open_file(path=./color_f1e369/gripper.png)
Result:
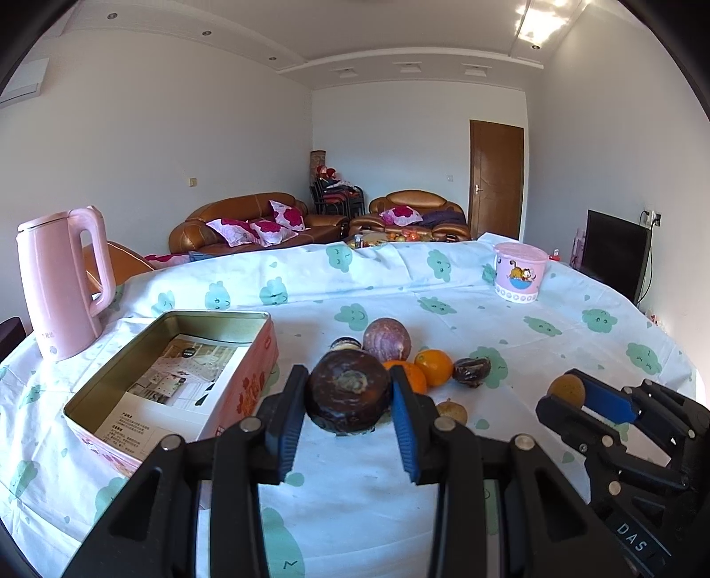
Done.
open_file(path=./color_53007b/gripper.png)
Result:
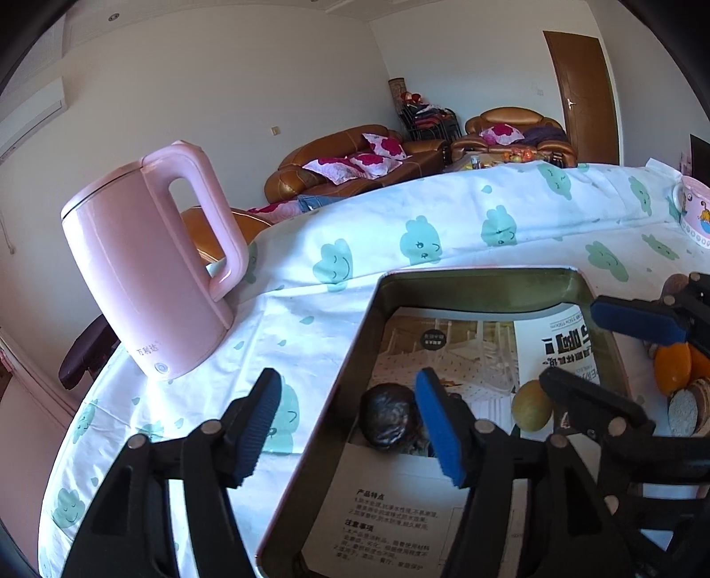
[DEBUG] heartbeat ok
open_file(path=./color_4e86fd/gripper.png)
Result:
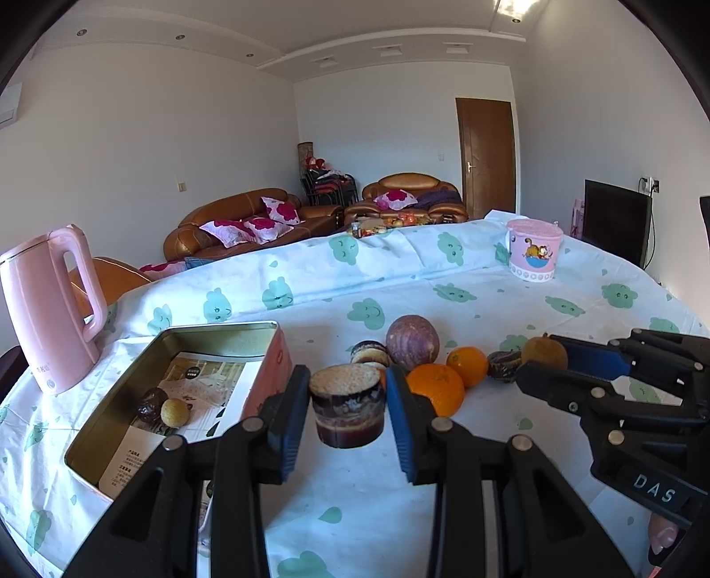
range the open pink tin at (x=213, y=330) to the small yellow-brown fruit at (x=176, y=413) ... 0.1 meters
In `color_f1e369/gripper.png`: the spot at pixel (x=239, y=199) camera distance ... 2.6 meters
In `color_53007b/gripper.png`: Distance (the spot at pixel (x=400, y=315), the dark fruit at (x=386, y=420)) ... 0.1 meters
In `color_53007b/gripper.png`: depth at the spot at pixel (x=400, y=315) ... 0.2 meters
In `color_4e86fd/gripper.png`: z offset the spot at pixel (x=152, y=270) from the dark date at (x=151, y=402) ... 1.0 meters
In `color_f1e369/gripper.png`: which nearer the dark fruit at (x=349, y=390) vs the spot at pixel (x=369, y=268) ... the dark fruit at (x=349, y=390)
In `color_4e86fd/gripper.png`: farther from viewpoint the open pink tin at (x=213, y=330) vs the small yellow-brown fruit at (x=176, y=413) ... the open pink tin
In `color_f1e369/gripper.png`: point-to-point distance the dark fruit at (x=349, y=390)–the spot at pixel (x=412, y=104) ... 4.6 meters
